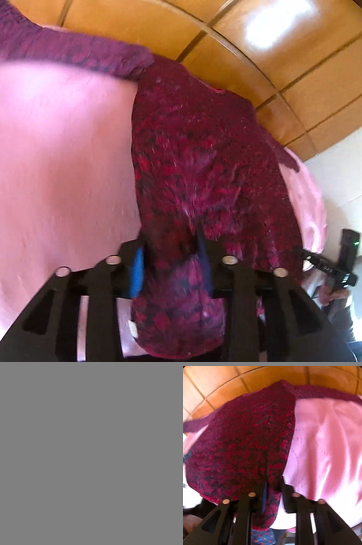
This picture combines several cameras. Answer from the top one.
- Distance between the pink sheet at pixel 34,153 and the spot at pixel 115,208 please
(a) 20.2 cm (b) 9.9 cm (c) 41.3 cm
- (b) 9.9 cm
- Give the 3D distance separating the spot at pixel 153,267 and the spot at pixel 92,102.
(a) 12.4 cm (b) 20.0 cm
- (b) 20.0 cm
- Which of the spot at pixel 250,52 and the pink sheet at pixel 34,153 is at the front, depth-wise?
(a) the pink sheet at pixel 34,153 (b) the spot at pixel 250,52
- (a) the pink sheet at pixel 34,153
- What's the extra depth of the spot at pixel 64,185 beyond the spot at pixel 153,267?
(a) 2.3 cm (b) 3.8 cm
- (a) 2.3 cm
- Please determine how far apart the spot at pixel 53,203 and the spot at pixel 178,256 are.
(a) 5.4 cm (b) 11.2 cm (c) 16.0 cm (d) 7.8 cm
- (b) 11.2 cm
- The spot at pixel 178,256 — depth?
(a) 6.5 cm (b) 11.0 cm
- (b) 11.0 cm
